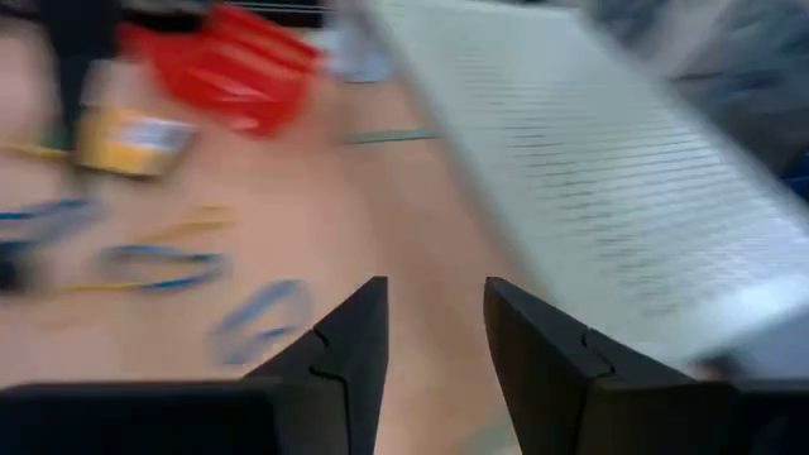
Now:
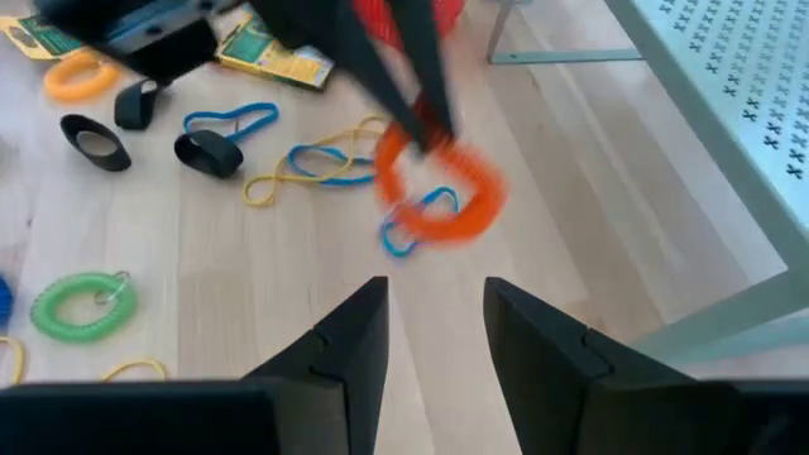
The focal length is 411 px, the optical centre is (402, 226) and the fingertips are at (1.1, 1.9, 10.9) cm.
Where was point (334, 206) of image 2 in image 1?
[160, 313]
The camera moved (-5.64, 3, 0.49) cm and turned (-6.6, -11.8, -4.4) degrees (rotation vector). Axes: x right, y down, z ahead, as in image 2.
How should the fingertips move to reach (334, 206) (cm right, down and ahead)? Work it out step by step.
Same point in image 1: (160, 313)
Lens distortion: small
Without the rotation = (160, 313) rotated by (6.6, 11.8, 4.4) degrees = (262, 245)
Parallax in x = 262 - 334 = -72 px
Pixels from centre = 262 - 402 = -140 px
Depth = (focal length * move right - pixels from centre * move ahead) / parallax = (411 * (-5.64) - (-140) * 0.49) / (-72) = (-2318.04 - (-68.6)) / (-72) = -2249.44 / (-72) = 31.2 cm
Right of the camera = (x - centre x) * depth / focal length = (334 - 402) * 31.2 / 411 = -5.2 cm
Down from the camera = (y - centre y) * depth / focal length = (206 - 226) * 31.2 / 411 = -1.5 cm
From the fingertips = (right, down, depth) - fingertips = (-5.2, -1.5, 31.2) - (1.1, 1.9, 10.9) = (-6.3, -3.4, 20.3) cm
Is that point where the fingertips would close? no
